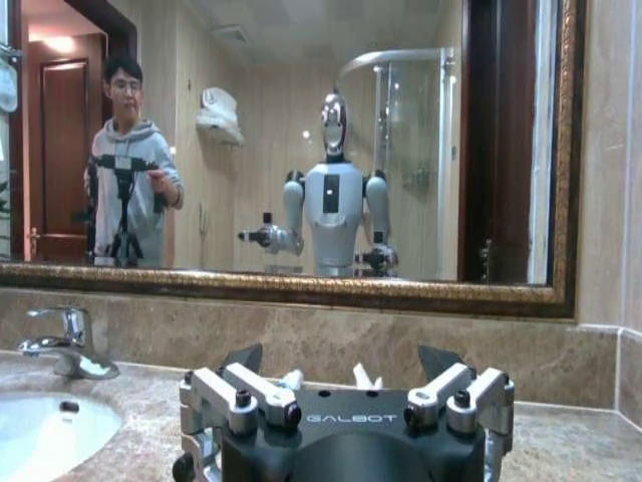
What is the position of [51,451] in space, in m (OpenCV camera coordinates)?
(-0.436, 0.244, 0.516)

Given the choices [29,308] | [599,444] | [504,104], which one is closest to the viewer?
[599,444]

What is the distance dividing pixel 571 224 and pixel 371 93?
1.774 m

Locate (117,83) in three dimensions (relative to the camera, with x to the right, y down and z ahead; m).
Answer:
(-0.909, -0.538, 1.419)

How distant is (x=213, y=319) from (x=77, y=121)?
1.745 m

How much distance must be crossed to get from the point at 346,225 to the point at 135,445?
0.995m

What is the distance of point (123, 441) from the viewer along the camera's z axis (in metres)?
0.514

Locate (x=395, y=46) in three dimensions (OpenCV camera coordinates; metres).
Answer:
(0.528, -1.114, 2.407)

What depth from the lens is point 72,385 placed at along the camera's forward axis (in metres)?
0.698

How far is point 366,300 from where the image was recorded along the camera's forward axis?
0.693m

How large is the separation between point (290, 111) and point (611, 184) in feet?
7.707

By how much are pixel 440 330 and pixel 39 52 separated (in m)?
2.469

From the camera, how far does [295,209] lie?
146.0 cm

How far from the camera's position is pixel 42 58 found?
1892mm

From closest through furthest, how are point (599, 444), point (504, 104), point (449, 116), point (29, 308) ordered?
point (599, 444) < point (29, 308) < point (504, 104) < point (449, 116)

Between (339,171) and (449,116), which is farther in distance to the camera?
(449,116)

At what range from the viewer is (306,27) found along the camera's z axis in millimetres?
2274

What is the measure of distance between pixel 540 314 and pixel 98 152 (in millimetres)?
1702

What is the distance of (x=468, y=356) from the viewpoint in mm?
664

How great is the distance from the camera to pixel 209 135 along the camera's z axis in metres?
2.275

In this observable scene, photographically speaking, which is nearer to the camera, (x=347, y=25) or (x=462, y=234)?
(x=462, y=234)

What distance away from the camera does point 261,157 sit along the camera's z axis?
269.1 cm

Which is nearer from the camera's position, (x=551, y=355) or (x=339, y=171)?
(x=551, y=355)
